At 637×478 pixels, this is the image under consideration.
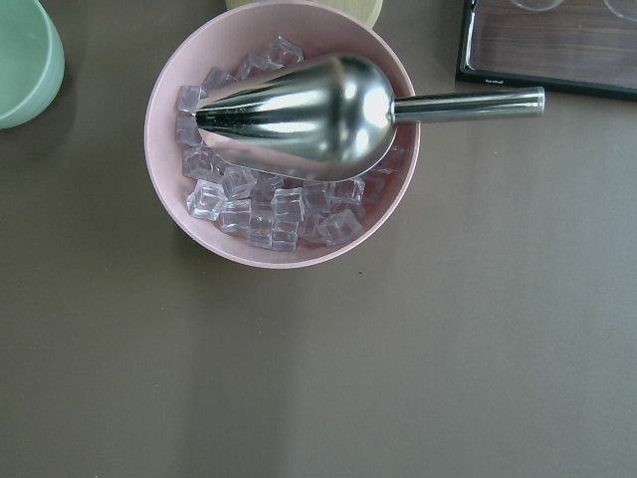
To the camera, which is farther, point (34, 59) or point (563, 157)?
point (34, 59)

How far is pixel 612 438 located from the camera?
1.259ft

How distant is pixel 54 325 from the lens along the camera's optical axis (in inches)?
16.49

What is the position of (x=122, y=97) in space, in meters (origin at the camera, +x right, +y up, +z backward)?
(-0.187, 0.134, -0.438)

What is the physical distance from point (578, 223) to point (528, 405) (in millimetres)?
164

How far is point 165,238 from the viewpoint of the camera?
422mm

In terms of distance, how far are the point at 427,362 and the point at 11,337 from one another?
0.376 m

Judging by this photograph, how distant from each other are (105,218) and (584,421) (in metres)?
0.458

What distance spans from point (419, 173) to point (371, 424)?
22.4cm

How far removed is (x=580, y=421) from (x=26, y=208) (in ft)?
1.739

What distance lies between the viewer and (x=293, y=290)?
41.1 centimetres

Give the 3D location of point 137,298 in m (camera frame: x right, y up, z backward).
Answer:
(-0.165, -0.055, -0.417)

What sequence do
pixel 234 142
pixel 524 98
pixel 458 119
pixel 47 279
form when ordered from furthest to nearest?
pixel 47 279 > pixel 234 142 > pixel 458 119 > pixel 524 98

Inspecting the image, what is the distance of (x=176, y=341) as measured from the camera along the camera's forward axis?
41.2 centimetres

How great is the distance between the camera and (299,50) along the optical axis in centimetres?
37.1

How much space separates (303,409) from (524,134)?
1.027 ft

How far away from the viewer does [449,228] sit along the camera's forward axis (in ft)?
1.342

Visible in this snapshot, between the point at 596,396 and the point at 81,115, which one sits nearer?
the point at 596,396

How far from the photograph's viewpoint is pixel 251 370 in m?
0.405

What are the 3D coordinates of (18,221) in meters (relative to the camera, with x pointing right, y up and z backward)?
(-0.283, 0.015, -0.431)

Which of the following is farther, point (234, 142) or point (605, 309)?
point (605, 309)

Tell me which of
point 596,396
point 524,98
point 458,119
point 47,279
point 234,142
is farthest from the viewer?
point 47,279

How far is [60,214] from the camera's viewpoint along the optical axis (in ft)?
1.408
